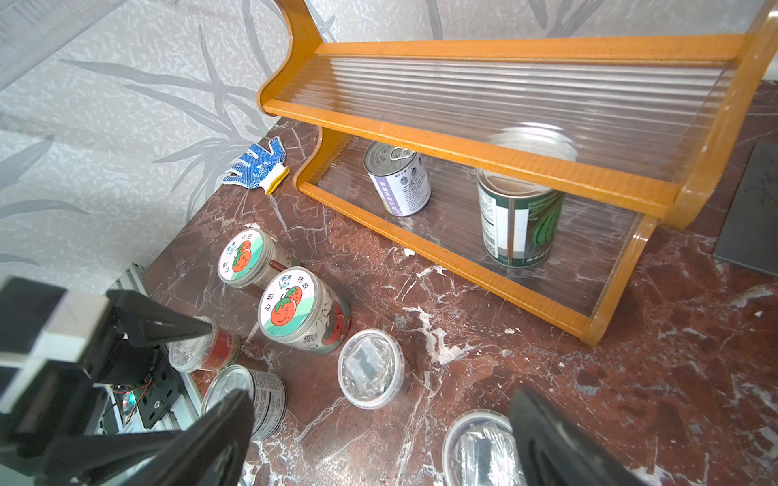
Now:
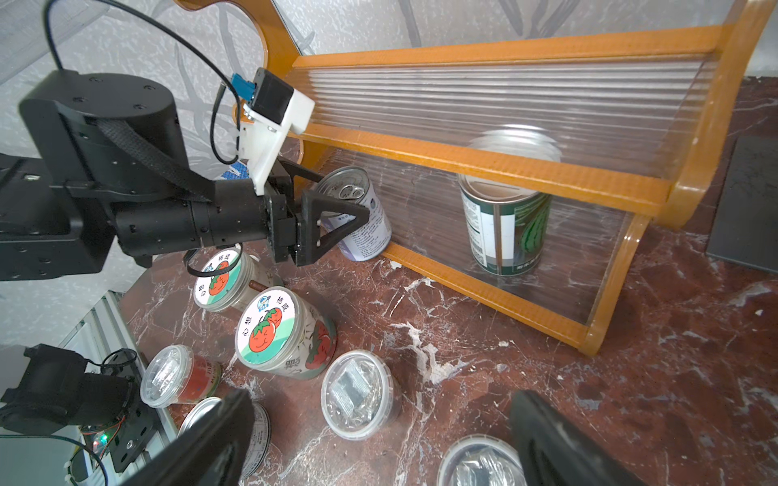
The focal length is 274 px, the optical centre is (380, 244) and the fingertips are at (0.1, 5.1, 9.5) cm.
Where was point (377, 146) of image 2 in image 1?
[399, 138]
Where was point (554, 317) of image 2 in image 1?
[559, 308]
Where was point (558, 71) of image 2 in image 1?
[578, 71]
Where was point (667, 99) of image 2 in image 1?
[685, 105]
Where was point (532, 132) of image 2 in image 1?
[550, 131]
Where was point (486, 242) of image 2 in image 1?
[499, 234]
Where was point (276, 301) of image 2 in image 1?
[297, 280]
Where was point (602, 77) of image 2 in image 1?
[622, 80]
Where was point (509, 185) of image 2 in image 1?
[525, 181]
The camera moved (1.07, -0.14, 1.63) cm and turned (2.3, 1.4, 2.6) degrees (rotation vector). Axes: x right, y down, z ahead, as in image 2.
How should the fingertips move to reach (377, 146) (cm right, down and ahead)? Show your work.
Same point in image 1: (399, 138)
Lens distortion: small
Corrected for the turn = (399, 138) rotated by (-2.3, -1.4, -2.6) degrees = (388, 150)
Disparity in x = 388 - 377 = 11 px
Pixels from centre = 388 - 380 = 8 px
Depth = (focal length × move right - pixels from centre × move ahead) / disparity = (274 × 1.07 - 8 × 1.63) / 11 = (293.18 - 13.04) / 11 = 280.14 / 11 = 25.5 cm
Right of the camera ≈ -0.3 cm
Down from the camera ≈ -8.5 cm
From the fingertips = (right, down, depth) - fingertips = (-0.3, -8.5, 25.5) - (0.1, 5.1, 9.5) = (-0.4, -13.6, 16.0) cm
Between the fingers? no
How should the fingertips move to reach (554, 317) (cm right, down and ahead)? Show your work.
Same point in image 1: (559, 308)
Lens distortion: small
Corrected for the turn = (559, 308) rotated by (-2.3, -1.4, -2.6) degrees = (554, 311)
Disparity in y = 311 - 317 = -6 px, too small to triangulate
Depth by eye ≈ 25.6 cm
Right of the camera ≈ 16.3 cm
Down from the camera ≈ 6.3 cm
From the fingertips = (right, down, depth) - fingertips = (16.3, 6.3, 25.6) - (0.1, 5.1, 9.5) = (16.2, 1.2, 16.1) cm
Between the fingers? no
